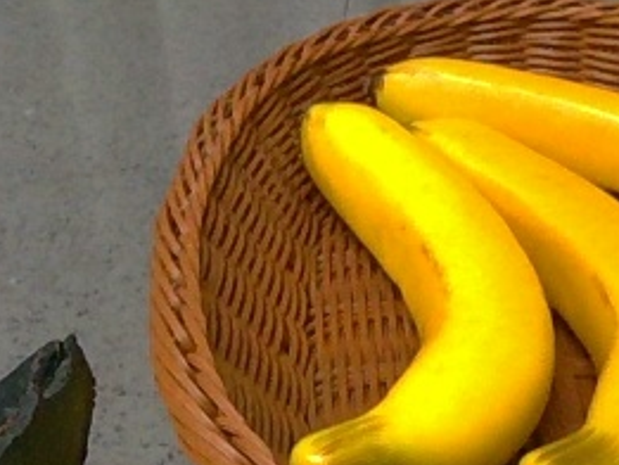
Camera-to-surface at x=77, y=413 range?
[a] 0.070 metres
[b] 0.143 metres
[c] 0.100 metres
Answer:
[c]
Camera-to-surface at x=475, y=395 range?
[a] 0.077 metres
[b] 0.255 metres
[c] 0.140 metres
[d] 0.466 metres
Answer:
[b]
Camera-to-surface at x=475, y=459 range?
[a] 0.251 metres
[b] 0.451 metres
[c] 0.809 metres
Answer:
[a]
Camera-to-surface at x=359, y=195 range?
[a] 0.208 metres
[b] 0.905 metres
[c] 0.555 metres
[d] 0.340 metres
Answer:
[d]
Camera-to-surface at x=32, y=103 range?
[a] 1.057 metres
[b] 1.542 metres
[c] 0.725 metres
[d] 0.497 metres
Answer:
[d]
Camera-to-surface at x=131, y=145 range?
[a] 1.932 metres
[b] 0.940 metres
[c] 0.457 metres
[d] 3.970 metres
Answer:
[c]
